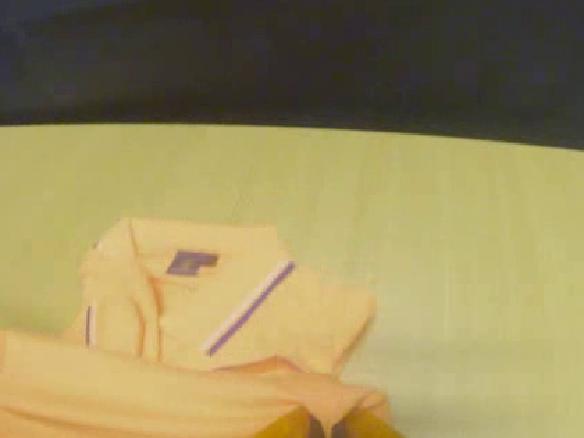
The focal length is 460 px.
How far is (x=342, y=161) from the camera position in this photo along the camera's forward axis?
1.510 ft

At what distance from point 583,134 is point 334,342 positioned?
0.38 meters

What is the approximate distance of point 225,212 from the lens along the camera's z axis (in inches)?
16.62

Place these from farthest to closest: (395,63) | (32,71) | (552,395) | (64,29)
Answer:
(32,71), (64,29), (395,63), (552,395)

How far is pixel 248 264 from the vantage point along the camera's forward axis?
36.0 centimetres

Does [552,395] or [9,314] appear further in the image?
[9,314]

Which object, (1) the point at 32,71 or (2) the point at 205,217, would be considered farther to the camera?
(1) the point at 32,71

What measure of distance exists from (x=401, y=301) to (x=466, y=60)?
278 mm

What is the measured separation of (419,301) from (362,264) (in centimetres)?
5.9

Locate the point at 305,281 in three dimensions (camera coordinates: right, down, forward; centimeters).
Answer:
(1.0, 5.6, 34.8)

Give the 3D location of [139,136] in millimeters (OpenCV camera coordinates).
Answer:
(-199, -120, 546)

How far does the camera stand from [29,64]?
1.763 feet

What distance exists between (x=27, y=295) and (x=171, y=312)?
0.16 metres

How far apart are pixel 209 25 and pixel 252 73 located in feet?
0.26

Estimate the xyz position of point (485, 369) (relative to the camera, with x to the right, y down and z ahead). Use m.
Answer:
(0.132, 0.119, 0.270)

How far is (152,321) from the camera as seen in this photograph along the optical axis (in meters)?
0.32

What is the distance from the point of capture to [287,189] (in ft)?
1.43

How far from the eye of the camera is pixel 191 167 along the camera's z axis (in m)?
0.48

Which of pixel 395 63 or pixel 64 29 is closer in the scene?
pixel 395 63

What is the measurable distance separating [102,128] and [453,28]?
1.549ft

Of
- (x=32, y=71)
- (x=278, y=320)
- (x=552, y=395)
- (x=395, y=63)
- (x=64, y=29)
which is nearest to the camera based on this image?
(x=552, y=395)

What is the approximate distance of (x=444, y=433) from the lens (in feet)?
0.79

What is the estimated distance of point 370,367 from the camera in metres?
0.29
